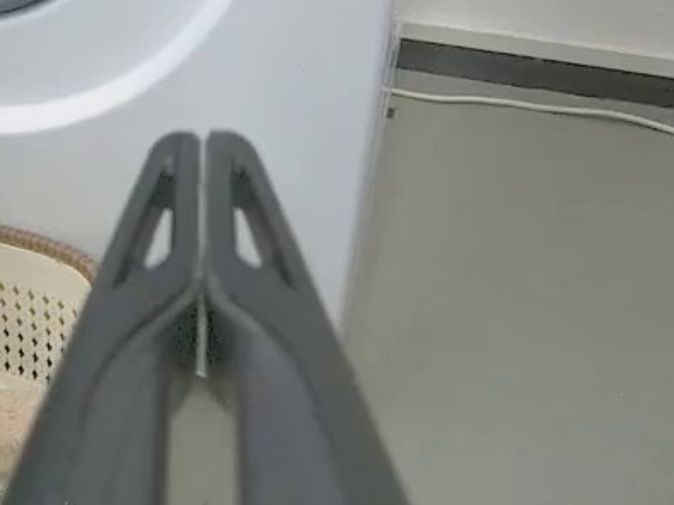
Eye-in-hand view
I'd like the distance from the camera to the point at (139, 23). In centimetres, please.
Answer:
Somewhere near 48.6 centimetres.
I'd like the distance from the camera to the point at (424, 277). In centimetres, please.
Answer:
Somewhere near 83.0 centimetres.
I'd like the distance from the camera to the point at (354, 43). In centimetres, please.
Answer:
Somewhere near 45.5 centimetres.
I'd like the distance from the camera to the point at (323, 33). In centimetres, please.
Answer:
Somewhere near 45.4 centimetres.
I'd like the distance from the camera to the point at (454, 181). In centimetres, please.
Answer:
Somewhere near 93.1 centimetres.
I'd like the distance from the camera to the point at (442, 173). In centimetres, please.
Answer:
Somewhere near 93.7 centimetres.
